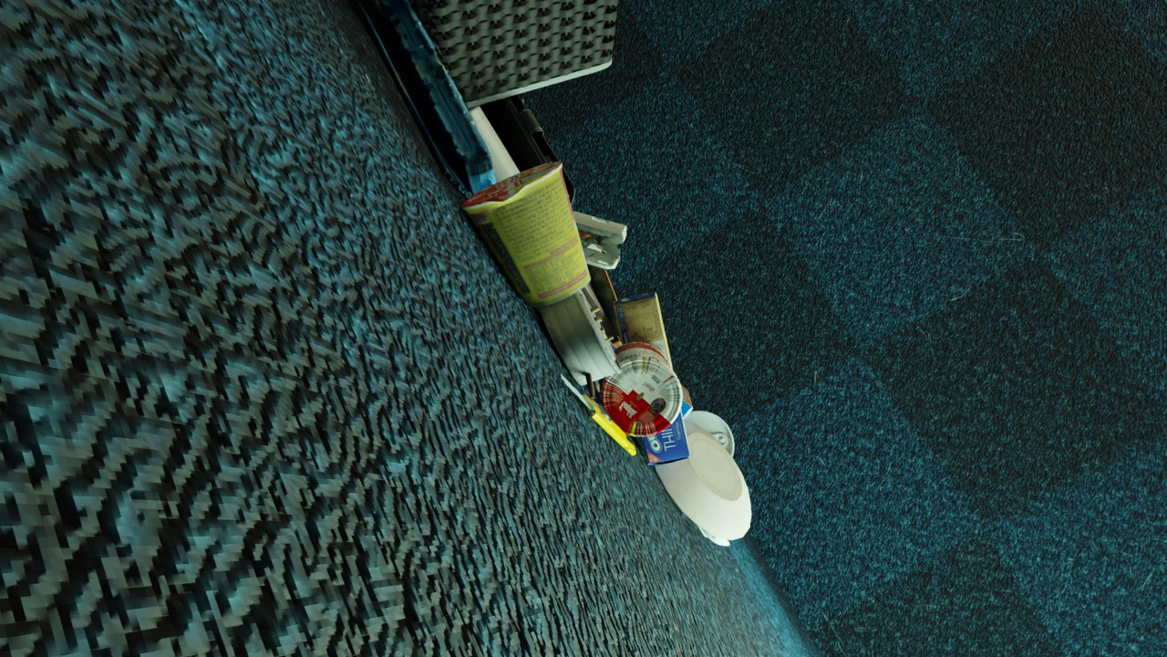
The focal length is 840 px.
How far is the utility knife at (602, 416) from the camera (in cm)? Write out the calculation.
Opposite edges: (561, 375), (635, 454)
True span across the view: about 10.4 cm
Span in pixels = sqrt((635 - 561)^2 + (454 - 375)^2) = 108 px
Distance from the camera = focal length * true span / span in pixels = 840 * 10.4 / 108 = 80.9 cm
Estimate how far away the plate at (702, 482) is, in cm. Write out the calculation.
Opposite edges: (686, 419), (727, 545)
True span across the view: about 17.7 cm
Span in pixels = sqrt((727 - 686)^2 + (545 - 419)^2) = 133 px
Distance from the camera = focal length * true span / span in pixels = 840 * 17.7 / 133 = 111.8 cm
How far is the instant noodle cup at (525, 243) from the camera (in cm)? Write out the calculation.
Opposite edges: (508, 178), (563, 299)
True span across the view: about 12.3 cm
Span in pixels = sqrt((563 - 508)^2 + (299 - 178)^2) = 133 px
Distance from the camera = focal length * true span / span in pixels = 840 * 12.3 / 133 = 77.7 cm
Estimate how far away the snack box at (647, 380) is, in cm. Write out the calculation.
Opposite edges: (642, 342), (642, 429)
True span across the view: about 11.9 cm
Span in pixels = 429 - 342 = 87 px
Distance from the camera = focal length * true span / span in pixels = 840 * 11.9 / 87 = 114.9 cm
